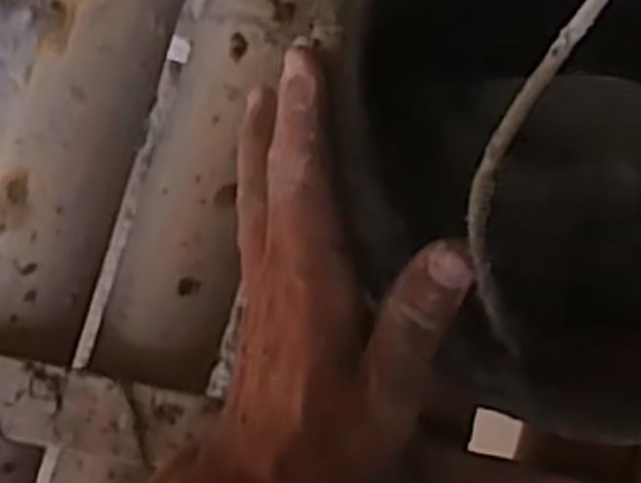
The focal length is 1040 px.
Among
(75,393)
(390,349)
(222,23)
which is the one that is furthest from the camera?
(222,23)

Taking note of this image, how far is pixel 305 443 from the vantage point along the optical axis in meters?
0.34

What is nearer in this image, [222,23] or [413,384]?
[413,384]

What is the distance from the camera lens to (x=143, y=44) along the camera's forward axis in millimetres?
524

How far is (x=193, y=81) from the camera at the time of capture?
1.731 ft

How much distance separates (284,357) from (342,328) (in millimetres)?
22

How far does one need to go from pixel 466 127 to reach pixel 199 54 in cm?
17.9

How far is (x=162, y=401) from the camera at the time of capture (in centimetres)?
47.9

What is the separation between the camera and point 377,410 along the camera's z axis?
1.103 ft

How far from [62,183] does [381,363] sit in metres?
0.24

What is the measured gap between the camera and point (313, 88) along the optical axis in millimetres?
338

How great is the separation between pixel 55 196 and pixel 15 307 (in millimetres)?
57

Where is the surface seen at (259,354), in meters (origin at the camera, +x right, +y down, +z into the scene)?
(-0.021, 0.038, 0.353)

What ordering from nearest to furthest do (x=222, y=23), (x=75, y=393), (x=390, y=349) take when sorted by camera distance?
(x=390, y=349) → (x=75, y=393) → (x=222, y=23)

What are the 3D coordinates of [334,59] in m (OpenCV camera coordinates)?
(0.005, -0.060, 0.349)

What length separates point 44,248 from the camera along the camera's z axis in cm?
50.7

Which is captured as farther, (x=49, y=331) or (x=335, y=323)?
(x=49, y=331)

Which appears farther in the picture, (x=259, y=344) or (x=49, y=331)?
(x=49, y=331)

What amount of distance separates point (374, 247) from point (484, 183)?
70mm

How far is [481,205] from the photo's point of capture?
0.968ft

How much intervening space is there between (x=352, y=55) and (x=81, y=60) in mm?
213

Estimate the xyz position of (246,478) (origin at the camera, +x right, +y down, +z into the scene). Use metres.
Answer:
(-0.025, 0.080, 0.346)

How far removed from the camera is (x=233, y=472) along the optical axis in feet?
1.14
